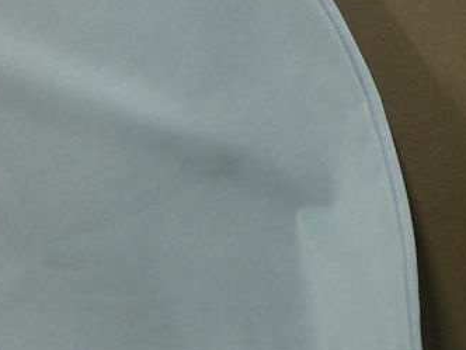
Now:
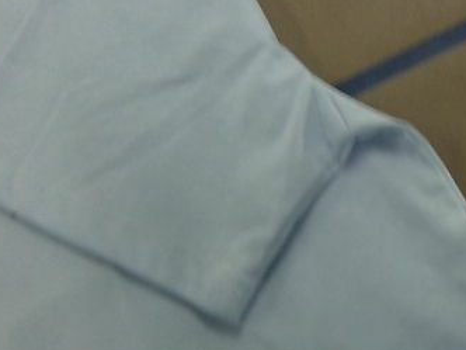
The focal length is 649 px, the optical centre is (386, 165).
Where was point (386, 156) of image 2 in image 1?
out of view
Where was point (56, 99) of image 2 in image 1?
out of view
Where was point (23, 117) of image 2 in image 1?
out of view
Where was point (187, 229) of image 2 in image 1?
out of view
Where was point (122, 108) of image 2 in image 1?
out of view
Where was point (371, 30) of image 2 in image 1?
out of view
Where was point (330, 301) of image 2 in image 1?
out of view
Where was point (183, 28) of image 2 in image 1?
out of view
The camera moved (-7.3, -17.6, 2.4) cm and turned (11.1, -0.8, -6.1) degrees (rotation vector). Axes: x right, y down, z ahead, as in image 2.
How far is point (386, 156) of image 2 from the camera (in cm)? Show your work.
Match in image 1: out of view, so can't triangulate
Estimated depth: about 28.3 cm
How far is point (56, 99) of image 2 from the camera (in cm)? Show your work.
Match in image 1: out of view, so can't triangulate
Estimated depth: about 32.0 cm
